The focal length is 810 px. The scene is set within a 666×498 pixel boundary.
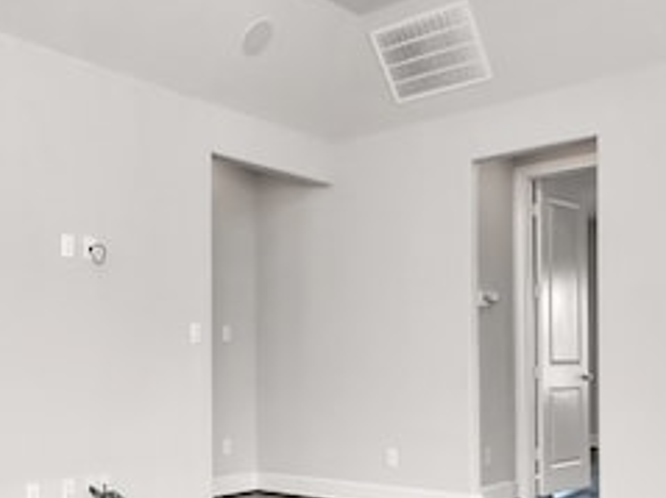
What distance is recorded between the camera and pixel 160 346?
4812 mm

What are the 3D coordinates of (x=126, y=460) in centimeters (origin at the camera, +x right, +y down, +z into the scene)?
(-119, 123, 448)

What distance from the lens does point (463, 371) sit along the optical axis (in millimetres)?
5709

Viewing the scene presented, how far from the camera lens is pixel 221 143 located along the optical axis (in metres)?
5.45

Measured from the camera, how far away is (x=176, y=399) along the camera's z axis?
4.89m

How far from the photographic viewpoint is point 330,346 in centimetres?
627

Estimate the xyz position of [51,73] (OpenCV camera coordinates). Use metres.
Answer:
(-1.51, -0.94, 4.29)

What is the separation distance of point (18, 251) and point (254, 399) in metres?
2.99

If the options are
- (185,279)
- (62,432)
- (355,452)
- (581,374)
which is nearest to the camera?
(62,432)

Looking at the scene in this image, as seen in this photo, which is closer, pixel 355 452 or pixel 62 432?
pixel 62 432

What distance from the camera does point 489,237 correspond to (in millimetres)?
6154

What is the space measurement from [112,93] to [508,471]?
3936mm

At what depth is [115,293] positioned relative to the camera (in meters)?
4.54

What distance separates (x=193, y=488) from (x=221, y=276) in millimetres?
2046

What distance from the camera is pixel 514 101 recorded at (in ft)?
19.1

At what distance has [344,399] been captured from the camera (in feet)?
20.2

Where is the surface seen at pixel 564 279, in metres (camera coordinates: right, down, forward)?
(1.75, 0.29, 7.02)

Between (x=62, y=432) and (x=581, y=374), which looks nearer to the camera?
(x=62, y=432)

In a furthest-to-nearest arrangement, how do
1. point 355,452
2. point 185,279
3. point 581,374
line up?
point 581,374, point 355,452, point 185,279

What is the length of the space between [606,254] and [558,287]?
59.4 inches

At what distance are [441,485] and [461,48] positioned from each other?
285 centimetres

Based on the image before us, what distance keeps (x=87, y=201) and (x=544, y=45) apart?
9.44 ft

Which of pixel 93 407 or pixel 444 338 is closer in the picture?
pixel 93 407
